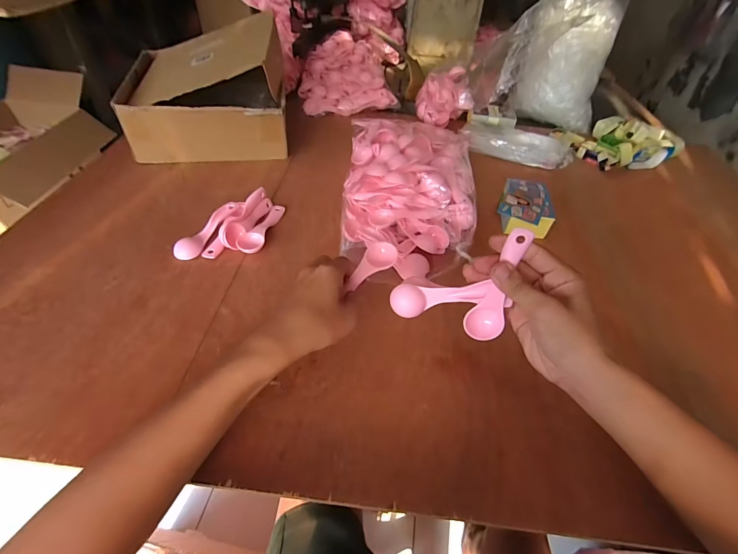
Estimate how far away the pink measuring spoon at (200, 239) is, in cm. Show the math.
Edge pixels: (174, 257), (236, 207)
True size across the line of sight ≈ 10.9 cm
Size in pixels = √((236 - 174)² + (257 - 207)²) = 80 px
Focal length ≈ 360 px
Depth = focal length × true size / size in pixels = 360 × 10.9 / 80 = 49.0 cm
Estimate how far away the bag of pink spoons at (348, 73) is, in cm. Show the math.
Edge pixels: (298, 95), (394, 95)
True size across the line of sight ≈ 23.2 cm
Size in pixels = 394 - 298 = 96 px
Depth = focal length × true size / size in pixels = 360 × 23.2 / 96 = 87.0 cm
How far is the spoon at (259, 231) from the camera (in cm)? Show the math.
Edge pixels: (238, 250), (285, 208)
True size across the line of sight ≈ 8.9 cm
Size in pixels = √((285 - 238)² + (250 - 208)²) = 63 px
Depth = focal length × true size / size in pixels = 360 × 8.9 / 63 = 50.9 cm
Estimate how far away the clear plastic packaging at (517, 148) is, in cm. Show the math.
Edge pixels: (462, 132), (572, 157)
True size across the line of sight ≈ 22.8 cm
Size in pixels = √((572 - 462)² + (157 - 132)²) = 113 px
Depth = focal length × true size / size in pixels = 360 × 22.8 / 113 = 72.6 cm
